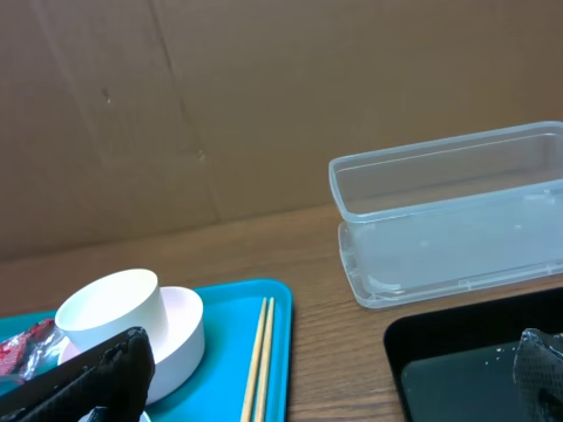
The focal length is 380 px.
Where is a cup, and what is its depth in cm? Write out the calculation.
Pixel: (99, 308)
Endpoints: (57, 311), (163, 308)
Size in the image = √((163 − 57)² + (311 − 308)²) = 106 px
Physical size ≈ 8.1 cm
Distance = focal length × physical size / size in the image = 380 × 8.1 / 106 = 29.0 cm
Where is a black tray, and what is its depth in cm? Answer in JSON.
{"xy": [448, 346], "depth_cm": 31.8}
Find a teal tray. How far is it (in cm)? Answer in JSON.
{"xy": [209, 397], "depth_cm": 31.6}
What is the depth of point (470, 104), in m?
0.60
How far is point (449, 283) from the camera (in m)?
0.40
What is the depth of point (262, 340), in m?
0.36
